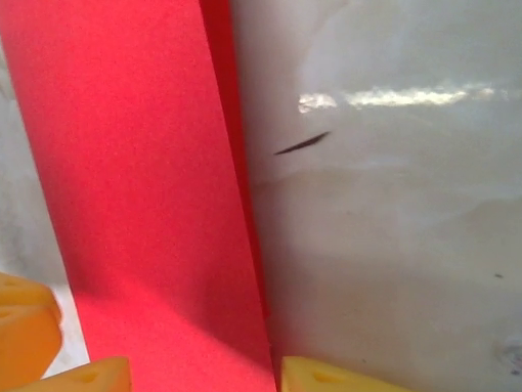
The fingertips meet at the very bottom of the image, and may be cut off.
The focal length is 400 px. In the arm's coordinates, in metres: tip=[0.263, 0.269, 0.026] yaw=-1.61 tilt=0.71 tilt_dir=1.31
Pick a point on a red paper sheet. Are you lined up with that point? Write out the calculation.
Red paper sheet: at (112, 64)
Going straight down, the gripper lands at: (243, 346)
Gap right in the image ≈ -0.042 m
Gap up in the image ≈ 0.069 m
Image right, in the arm's axes = (cos(yaw), sin(yaw)) = (cos(-1.61), sin(-1.61)) = (-0.039, -0.999)
Image up, in the arm's axes = (-sin(yaw), cos(yaw)) = (0.999, -0.039)
Move = gap right · image right + gap up · image up = -0.042 · (-0.039, -0.999) + 0.069 · (0.999, -0.039) = (0.071, 0.039) m
Goal = tip + move = (0.263, 0.269) + (0.071, 0.039) = (0.334, 0.308) m
Length of the move = √(0.071² + 0.039²) = 0.081 m
Lined up (within 0.02 m)? 0.081 ≥ 0.02, so no
